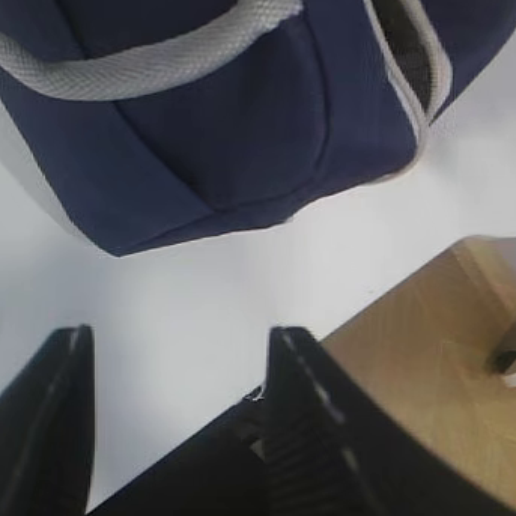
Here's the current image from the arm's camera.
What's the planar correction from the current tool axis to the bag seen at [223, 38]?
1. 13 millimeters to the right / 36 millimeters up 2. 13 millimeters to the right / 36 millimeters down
1. 13 millimeters to the right / 36 millimeters up
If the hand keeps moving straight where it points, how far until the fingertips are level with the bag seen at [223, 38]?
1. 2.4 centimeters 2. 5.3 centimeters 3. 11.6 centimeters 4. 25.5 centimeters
3. 11.6 centimeters
